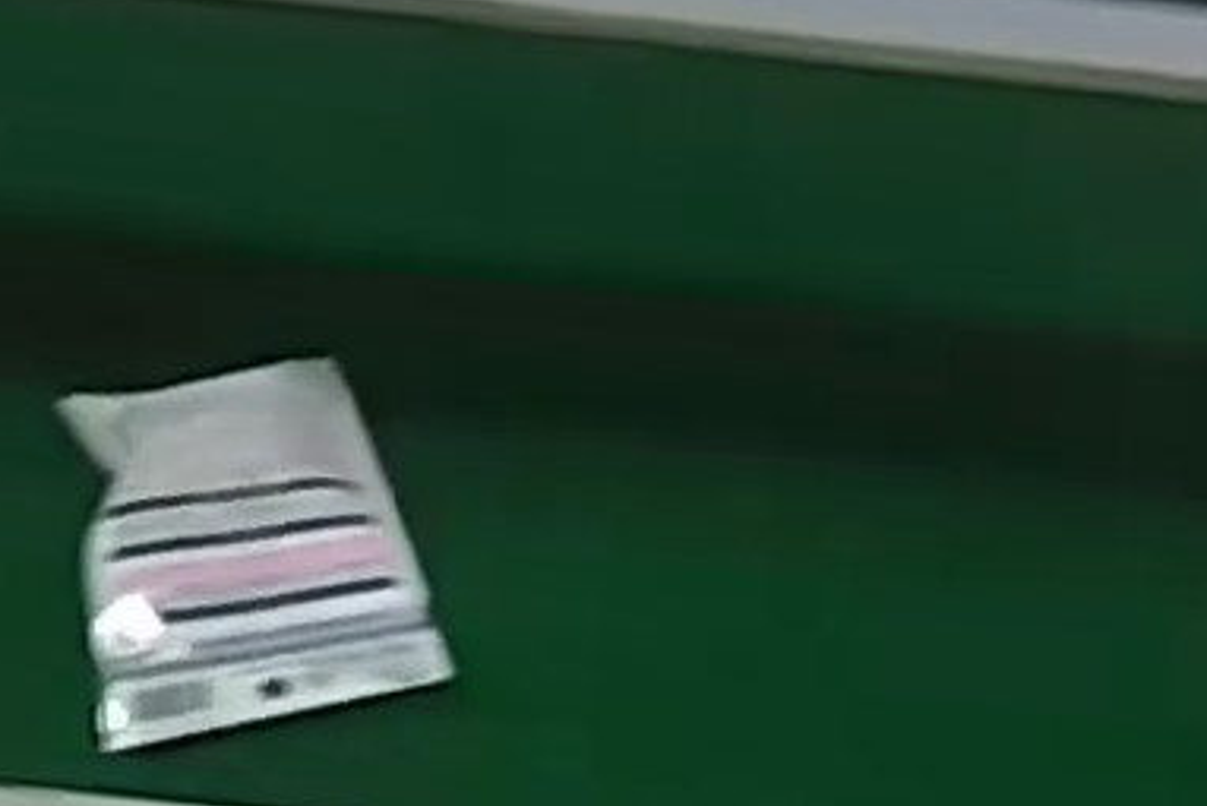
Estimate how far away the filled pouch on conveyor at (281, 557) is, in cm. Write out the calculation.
Edges: (86, 642), (424, 572)
True span ≈ 10.7 cm
Span in the image = √((424 - 86)² + (642 - 572)²) = 345 px
Focal length ≈ 2030 px
Distance = focal length × true span / span in the image = 2030 × 10.7 / 345 = 63.0 cm
